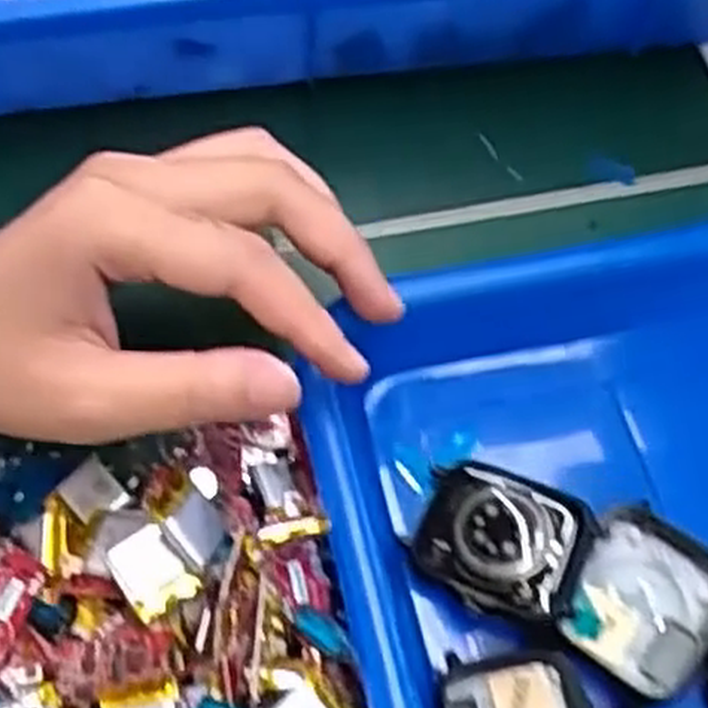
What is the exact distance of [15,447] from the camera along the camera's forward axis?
299 millimetres

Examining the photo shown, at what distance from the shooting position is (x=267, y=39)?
339 mm

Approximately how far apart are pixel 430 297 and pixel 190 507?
0.291ft

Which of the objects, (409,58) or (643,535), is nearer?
(643,535)

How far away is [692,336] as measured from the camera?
315 mm

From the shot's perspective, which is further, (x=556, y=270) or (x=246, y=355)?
(x=556, y=270)

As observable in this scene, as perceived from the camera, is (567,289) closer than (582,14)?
Yes

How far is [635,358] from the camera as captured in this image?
0.316m

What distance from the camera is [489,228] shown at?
360mm

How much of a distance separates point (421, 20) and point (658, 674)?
8.23 inches

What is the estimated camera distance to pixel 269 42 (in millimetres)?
343

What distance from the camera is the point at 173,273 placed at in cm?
25.1

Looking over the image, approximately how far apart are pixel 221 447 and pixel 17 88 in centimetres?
15.8

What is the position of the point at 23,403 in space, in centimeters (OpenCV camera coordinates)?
(-8.5, 1.2, 25.8)

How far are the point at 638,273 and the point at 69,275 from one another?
16.3 cm

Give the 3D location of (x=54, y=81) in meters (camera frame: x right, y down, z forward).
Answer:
(-0.106, -0.097, 0.347)

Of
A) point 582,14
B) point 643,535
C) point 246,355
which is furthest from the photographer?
point 582,14

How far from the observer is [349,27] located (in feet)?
1.106

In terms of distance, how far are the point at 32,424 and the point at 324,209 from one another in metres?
0.094

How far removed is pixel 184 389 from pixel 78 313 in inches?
1.34

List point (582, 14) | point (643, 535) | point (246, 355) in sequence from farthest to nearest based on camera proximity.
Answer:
point (582, 14)
point (643, 535)
point (246, 355)

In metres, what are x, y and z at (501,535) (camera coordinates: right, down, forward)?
(0.037, 0.045, 0.273)

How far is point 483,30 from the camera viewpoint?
0.354 meters
